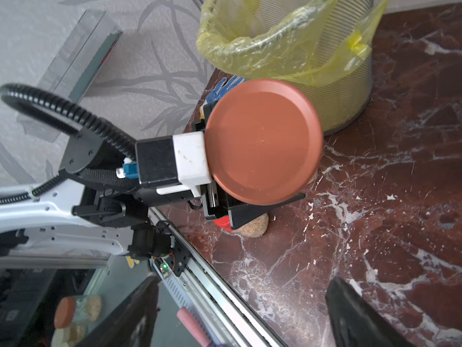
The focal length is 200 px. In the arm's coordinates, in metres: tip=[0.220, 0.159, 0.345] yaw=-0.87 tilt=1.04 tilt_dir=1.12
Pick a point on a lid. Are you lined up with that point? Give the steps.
Lid: at (263, 141)
Going straight down, the gripper lands at: (351, 276)
Gap right in the picture ≈ 0.008 m, ignoring height (the point only appears left of the landing spot because of the viewpoint)
Gap up in the picture ≈ 0.079 m
Picture right, in the arm's axes = (cos(yaw), sin(yaw)) = (cos(-0.87), sin(-0.87)) = (0.645, -0.764)
Picture up, in the arm's axes = (-sin(yaw), cos(yaw)) = (0.764, 0.645)
Move = gap right · picture right + gap up · picture up = 0.008 · (0.645, -0.764) + 0.079 · (0.764, 0.645) = (0.066, 0.045) m
Target = tip + move = (0.220, 0.159) + (0.066, 0.045) = (0.286, 0.204) m
Distance to move = √(0.066² + 0.045²) = 0.080 m
Lined up (within 0.02 m)? 0.080 ≥ 0.02, so no
